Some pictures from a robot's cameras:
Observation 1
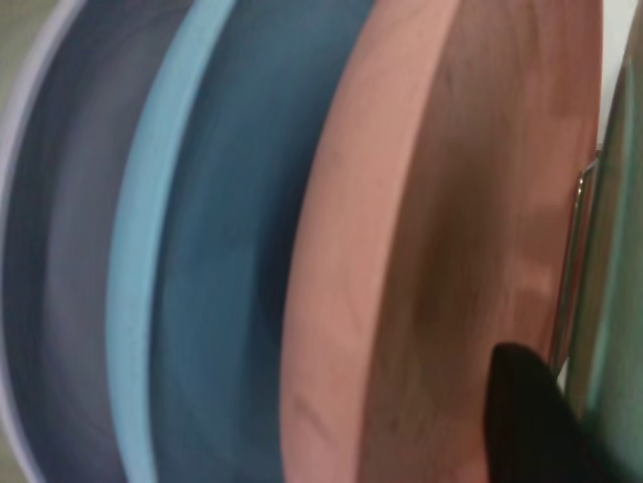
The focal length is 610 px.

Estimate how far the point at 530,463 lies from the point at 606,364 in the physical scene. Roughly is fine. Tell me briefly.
Approximately 4 cm.
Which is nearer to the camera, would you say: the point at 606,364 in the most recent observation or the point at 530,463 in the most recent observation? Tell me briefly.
Should be the point at 530,463 in the most recent observation.
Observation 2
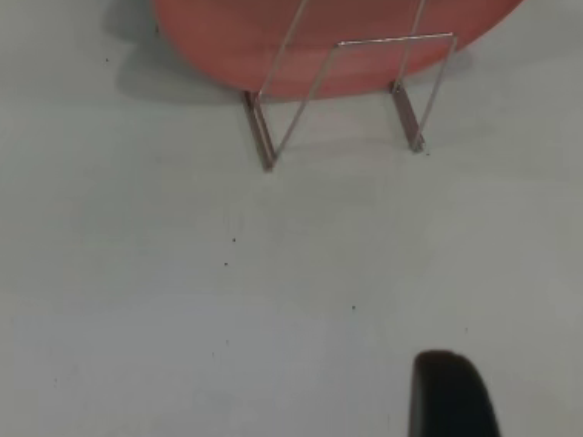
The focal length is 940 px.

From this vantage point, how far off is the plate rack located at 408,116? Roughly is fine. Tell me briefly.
51 cm from the camera.
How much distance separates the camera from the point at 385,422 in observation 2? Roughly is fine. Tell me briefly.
The depth is 44 cm.
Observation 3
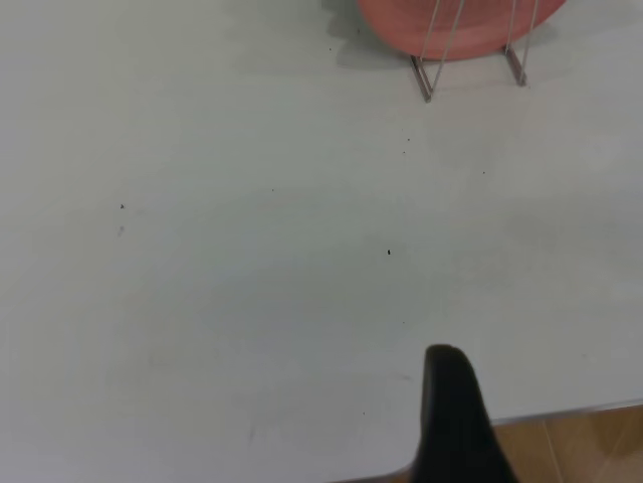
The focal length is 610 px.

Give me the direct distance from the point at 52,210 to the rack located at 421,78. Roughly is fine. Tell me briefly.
Roughly 33 cm in a straight line.
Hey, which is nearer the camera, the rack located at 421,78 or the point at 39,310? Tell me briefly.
Going with the point at 39,310.
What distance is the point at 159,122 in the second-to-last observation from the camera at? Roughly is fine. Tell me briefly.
About 49 cm from the camera.
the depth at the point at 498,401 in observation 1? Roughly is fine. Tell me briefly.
The camera is 12 cm from the point at 498,401 in observation 1.
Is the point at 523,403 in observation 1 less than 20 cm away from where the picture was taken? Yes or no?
yes
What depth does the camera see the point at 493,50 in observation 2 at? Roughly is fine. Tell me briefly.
Estimated at 55 cm.
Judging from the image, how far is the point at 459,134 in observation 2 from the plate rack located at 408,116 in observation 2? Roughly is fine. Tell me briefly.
Around 3 cm, point to point.
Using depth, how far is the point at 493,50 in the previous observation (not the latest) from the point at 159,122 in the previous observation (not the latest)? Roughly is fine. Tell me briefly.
About 20 cm.
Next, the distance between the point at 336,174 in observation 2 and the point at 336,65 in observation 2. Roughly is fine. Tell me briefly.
Close to 6 cm.
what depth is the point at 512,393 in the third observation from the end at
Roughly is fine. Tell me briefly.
The depth is 11 cm.
